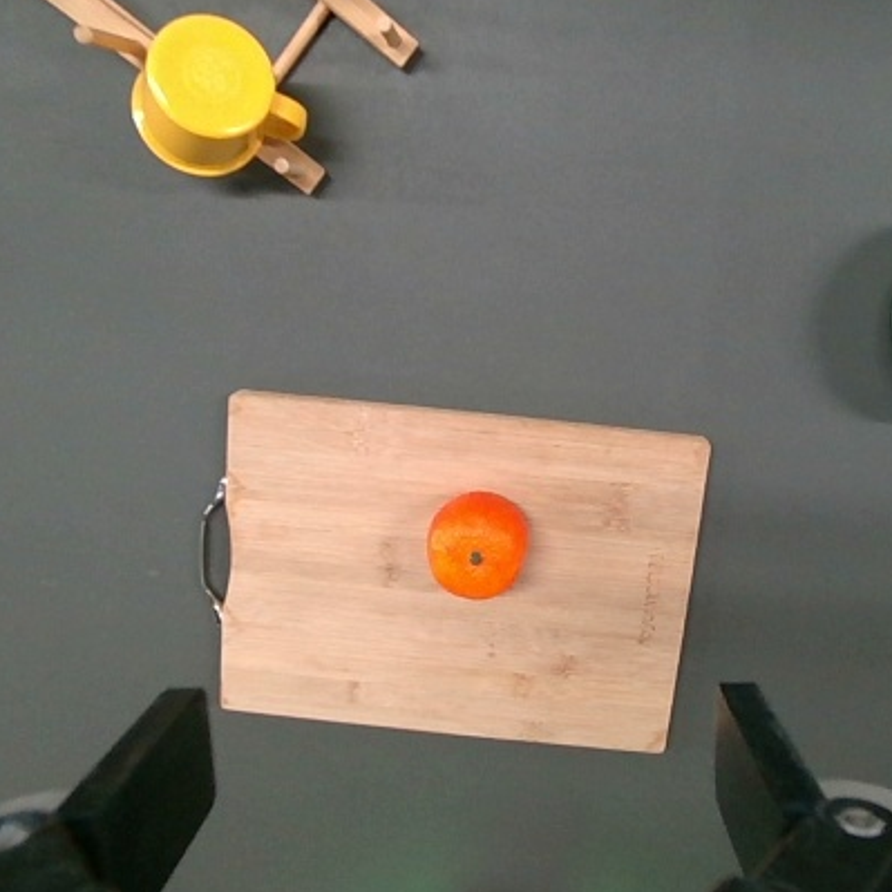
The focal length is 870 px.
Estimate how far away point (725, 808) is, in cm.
14.4
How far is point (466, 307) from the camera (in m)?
0.60
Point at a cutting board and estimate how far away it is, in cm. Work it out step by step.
Position in the image: (343, 629)
Edges: (232, 549), (688, 596)
Size in pixels = √((688 - 232)² + (596 - 549)²) = 458 px
Physical size ≈ 32.8 cm
Distance from the camera = focal length · physical size / size in pixels = 870 · 32.8 / 458 = 62.3 cm
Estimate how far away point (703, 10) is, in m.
0.56
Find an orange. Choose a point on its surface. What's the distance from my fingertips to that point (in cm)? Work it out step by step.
Where the fingertips would meet: pixel (466, 741), depth ≈ 16.4 cm
Orange: pixel (477, 544), depth ≈ 55.1 cm
Forward = object depth - fingertip depth = 55.1 - 16.4 = 38.7 cm
Right of the fingertips ≈ -1.7 cm
Down from the fingertips ≈ 2.0 cm
Distance = √(forward² + right² + down²) = √(38.7² + (-1.7)² + 2.0²) = 38.8 cm
